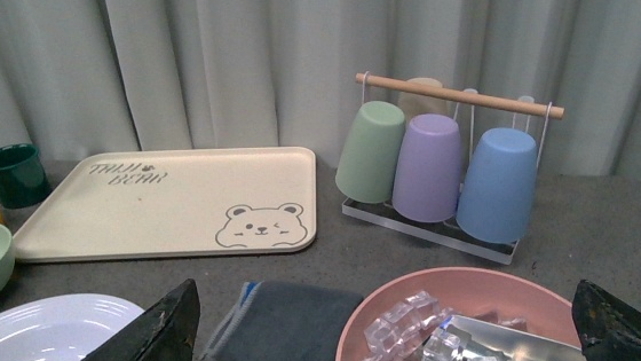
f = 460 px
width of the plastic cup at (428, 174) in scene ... 7.0 cm
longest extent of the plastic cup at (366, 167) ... 12.3 cm
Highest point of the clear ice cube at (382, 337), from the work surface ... 6.8 cm
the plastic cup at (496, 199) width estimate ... 6.8 cm
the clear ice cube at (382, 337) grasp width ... 3.0 cm
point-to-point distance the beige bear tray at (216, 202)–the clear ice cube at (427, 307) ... 37.5 cm
